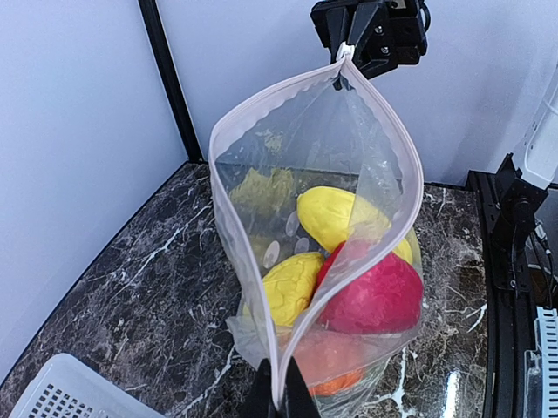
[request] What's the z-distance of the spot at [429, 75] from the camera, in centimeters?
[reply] Roughly 48.0 centimeters.
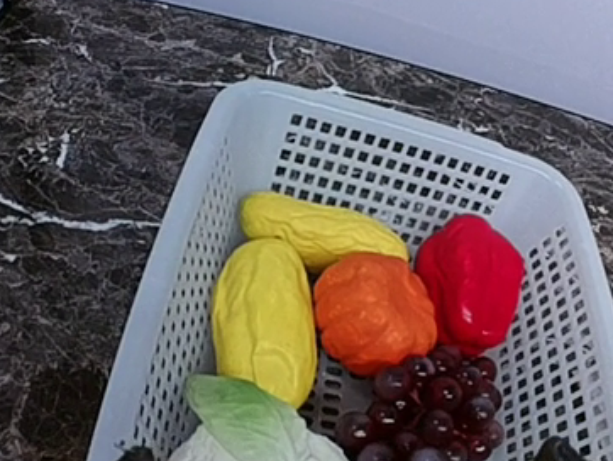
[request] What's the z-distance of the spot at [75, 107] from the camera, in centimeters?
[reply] Roughly 46.3 centimeters.
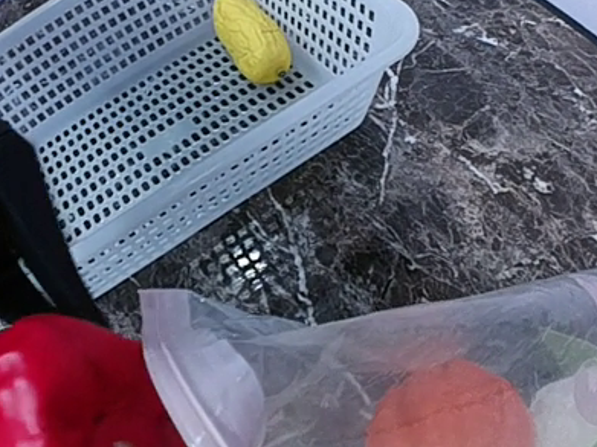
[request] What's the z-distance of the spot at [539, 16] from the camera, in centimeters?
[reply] Roughly 45.3 centimeters.
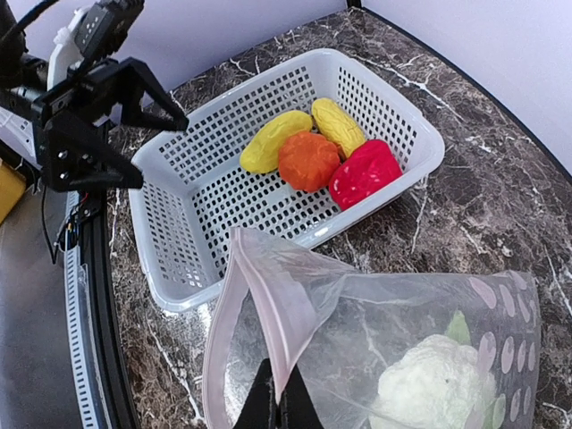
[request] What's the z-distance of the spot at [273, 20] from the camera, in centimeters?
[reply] Roughly 63.4 centimeters.
